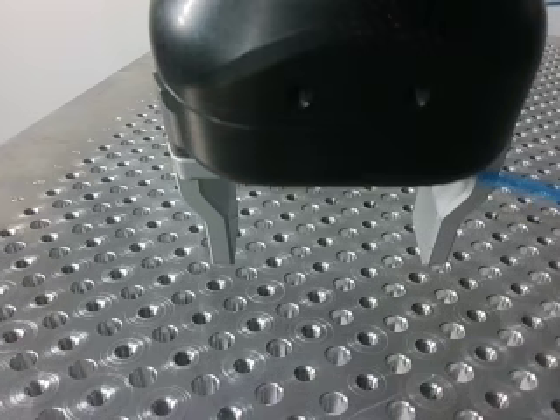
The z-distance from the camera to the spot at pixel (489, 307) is eight inches.
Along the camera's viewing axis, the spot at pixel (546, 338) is seven inches out.
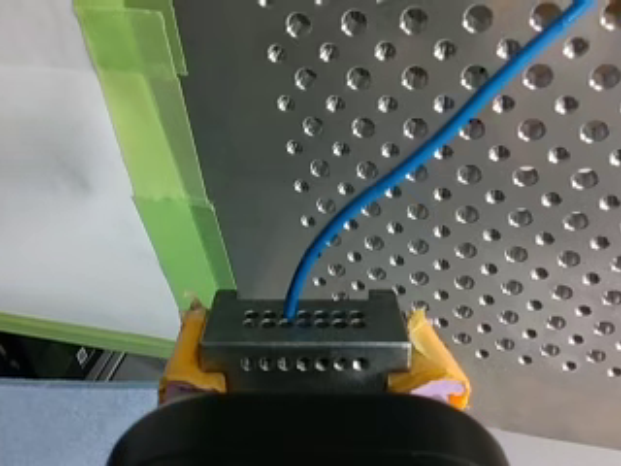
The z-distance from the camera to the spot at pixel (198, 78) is nine inches.
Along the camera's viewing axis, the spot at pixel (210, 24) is nine inches out.
